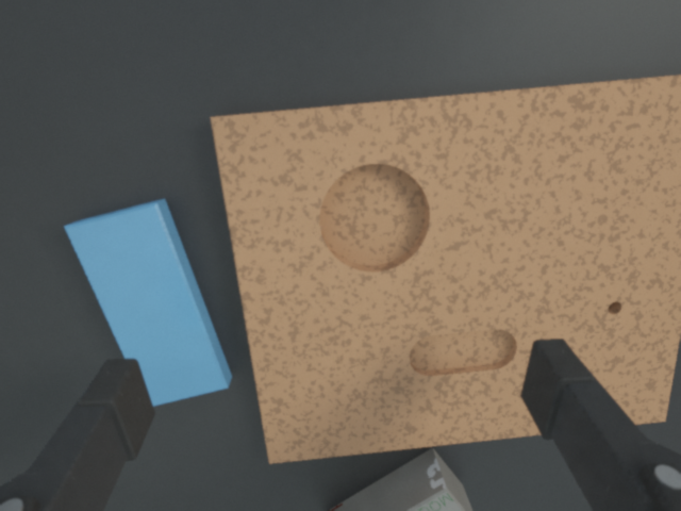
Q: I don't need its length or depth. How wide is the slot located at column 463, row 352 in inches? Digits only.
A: 0.7
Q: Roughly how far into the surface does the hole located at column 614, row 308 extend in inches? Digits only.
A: 0.2
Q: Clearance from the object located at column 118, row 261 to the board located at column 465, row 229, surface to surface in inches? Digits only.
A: 0.4
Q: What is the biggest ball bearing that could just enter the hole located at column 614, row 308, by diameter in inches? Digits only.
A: 0.2
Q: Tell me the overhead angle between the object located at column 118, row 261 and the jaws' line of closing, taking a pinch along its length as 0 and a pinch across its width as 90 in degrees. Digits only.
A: 78
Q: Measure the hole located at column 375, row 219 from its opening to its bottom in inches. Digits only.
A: 0.3
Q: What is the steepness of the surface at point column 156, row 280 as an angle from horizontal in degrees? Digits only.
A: 0
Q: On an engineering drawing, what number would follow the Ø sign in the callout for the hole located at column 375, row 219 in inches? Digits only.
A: 1.4
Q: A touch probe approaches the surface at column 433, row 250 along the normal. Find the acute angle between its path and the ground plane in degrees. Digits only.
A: 90
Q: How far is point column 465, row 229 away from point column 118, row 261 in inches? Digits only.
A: 4.5
